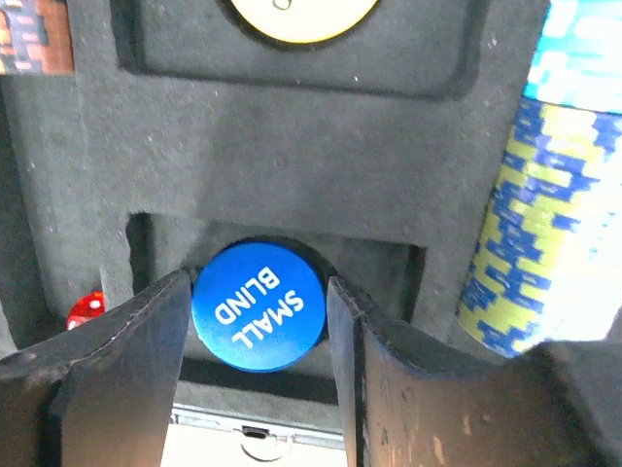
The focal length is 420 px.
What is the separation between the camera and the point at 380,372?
7.4cm

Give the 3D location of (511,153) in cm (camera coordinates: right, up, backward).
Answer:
(5.0, 2.0, -10.8)

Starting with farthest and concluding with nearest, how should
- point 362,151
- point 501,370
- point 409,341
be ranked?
point 362,151
point 409,341
point 501,370

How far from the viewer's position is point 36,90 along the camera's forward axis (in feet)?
0.420

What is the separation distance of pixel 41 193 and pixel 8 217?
1.4 cm

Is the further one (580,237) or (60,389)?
(580,237)

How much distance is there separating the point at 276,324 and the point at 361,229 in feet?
0.166

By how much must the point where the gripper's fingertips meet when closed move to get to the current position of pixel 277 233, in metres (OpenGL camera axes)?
(0.008, 0.017, 0.011)

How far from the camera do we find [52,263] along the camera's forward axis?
15.8cm

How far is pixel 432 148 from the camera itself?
11.0 cm

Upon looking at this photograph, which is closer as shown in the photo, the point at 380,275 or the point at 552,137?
the point at 552,137

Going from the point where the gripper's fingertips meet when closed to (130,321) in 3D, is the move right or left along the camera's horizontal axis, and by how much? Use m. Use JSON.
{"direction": "left", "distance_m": 0.022}

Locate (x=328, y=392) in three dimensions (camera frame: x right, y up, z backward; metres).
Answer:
(0.006, -0.059, -0.156)

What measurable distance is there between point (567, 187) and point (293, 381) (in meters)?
0.109

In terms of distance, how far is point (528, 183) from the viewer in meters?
0.104

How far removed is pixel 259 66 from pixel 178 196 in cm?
4.4

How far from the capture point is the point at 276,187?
11.7cm

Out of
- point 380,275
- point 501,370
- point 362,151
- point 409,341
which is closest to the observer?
point 501,370

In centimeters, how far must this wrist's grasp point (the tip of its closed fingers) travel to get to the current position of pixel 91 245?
6.6

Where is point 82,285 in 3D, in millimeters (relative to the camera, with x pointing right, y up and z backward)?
(-94, -21, -162)

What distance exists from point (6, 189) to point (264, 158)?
0.097 metres

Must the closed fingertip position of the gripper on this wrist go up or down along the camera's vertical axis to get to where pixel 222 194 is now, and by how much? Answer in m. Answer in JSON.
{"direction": "up", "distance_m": 0.028}

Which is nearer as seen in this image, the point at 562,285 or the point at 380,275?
the point at 562,285

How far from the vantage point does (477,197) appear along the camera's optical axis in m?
0.115

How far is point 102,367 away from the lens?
2.88 inches

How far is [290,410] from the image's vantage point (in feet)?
0.502
